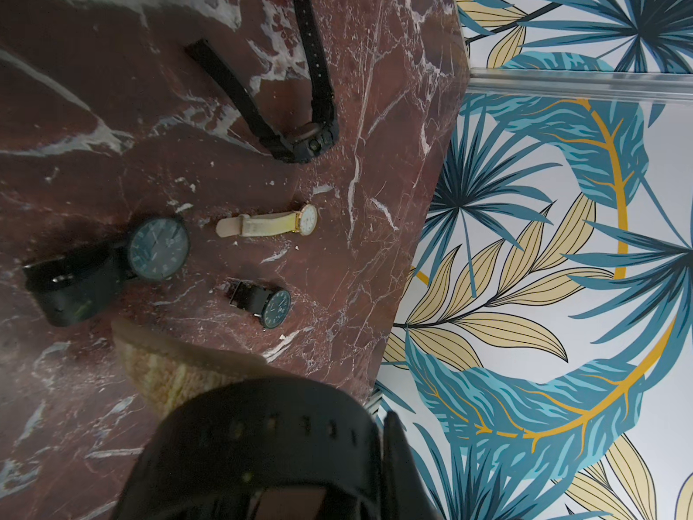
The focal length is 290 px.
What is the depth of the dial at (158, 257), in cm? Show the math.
Actual size ≈ 3.8 cm
Edges: (158, 218), (158, 280)
Apparent size = 280 − 218 = 62 px
Distance from the camera = focal length × actual size / apparent size = 290 × 3.8 / 62 = 17.8 cm
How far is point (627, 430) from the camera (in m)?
0.516
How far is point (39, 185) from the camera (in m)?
0.146
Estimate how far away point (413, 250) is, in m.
0.639
